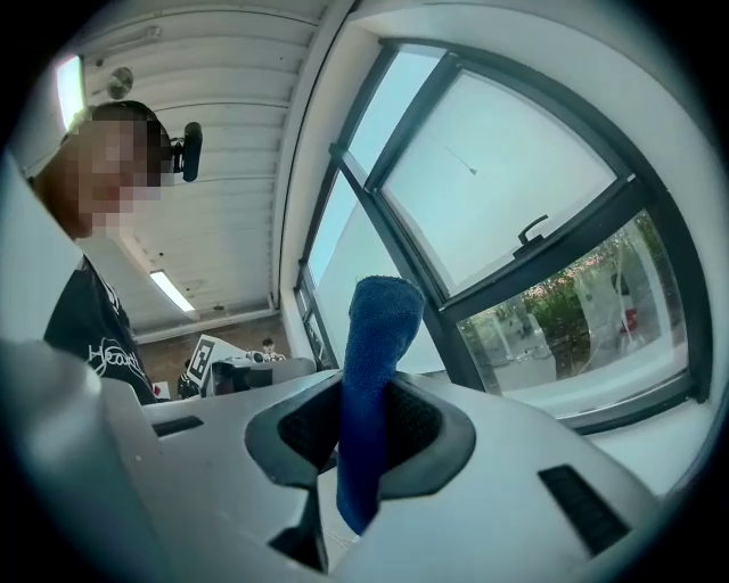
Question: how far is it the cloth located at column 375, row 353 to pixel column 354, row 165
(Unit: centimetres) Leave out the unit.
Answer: 136.0

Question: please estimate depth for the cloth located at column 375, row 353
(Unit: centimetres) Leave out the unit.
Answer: 9.2

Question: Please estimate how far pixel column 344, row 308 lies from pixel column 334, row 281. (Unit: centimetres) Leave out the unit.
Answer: 31.5

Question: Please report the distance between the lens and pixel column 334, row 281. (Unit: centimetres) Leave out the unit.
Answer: 182.0

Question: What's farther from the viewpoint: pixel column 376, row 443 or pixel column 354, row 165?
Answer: pixel column 354, row 165

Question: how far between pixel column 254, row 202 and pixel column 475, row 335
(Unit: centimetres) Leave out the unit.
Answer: 234.7

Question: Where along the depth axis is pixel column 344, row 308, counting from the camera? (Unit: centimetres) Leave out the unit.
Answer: 171.0

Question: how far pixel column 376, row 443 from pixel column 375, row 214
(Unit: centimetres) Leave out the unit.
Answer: 97.8

